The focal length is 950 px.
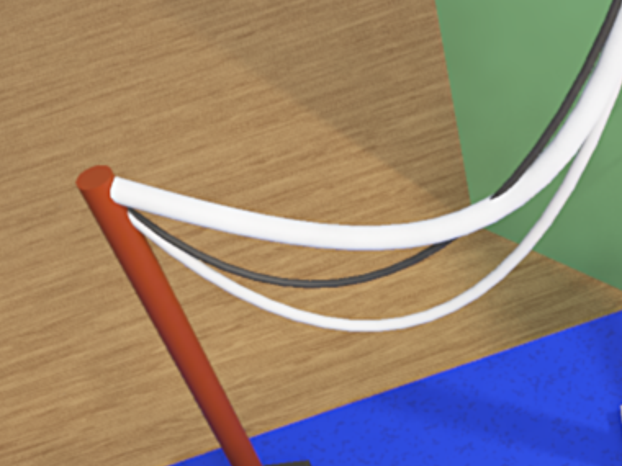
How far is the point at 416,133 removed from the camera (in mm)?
2045

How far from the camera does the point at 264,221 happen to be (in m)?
0.457

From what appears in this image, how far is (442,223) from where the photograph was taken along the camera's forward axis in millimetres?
452

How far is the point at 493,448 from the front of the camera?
0.635 meters

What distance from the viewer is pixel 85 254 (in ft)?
6.627

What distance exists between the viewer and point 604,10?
1239 mm

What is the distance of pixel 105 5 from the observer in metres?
2.840
